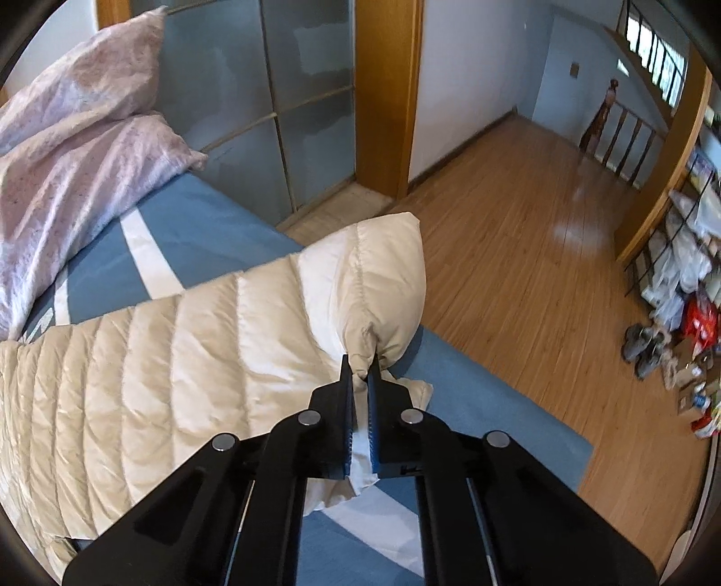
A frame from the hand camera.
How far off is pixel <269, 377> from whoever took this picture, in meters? 0.128m
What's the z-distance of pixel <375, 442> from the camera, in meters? 0.069m
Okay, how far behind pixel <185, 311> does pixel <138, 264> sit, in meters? 0.046m
